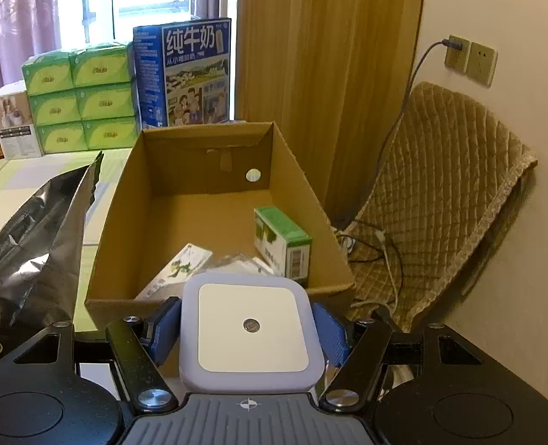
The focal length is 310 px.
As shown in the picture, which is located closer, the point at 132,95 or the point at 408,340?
the point at 408,340

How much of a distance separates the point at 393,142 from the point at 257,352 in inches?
32.26

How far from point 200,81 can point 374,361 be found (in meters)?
0.721

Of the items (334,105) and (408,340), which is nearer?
(408,340)

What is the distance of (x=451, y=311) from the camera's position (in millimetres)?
709

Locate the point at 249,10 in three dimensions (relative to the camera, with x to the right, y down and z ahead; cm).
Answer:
(-4.8, -50.6, 64.1)

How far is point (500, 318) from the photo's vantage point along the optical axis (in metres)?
0.544

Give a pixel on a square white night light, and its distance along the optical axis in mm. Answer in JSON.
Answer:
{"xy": [251, 333], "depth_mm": 123}

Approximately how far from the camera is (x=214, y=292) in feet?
0.445

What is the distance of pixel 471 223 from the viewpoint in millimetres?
553

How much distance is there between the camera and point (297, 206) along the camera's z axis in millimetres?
401

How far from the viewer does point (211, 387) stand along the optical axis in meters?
0.100

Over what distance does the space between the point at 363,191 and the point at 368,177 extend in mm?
55

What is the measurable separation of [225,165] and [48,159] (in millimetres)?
474

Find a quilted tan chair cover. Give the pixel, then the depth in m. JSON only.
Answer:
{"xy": [449, 198], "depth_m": 0.628}

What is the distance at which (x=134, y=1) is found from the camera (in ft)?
4.386

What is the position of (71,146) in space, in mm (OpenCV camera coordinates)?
(-479, -187, 641)

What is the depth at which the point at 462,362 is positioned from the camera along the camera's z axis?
0.231 feet

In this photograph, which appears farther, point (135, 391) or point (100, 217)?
point (100, 217)
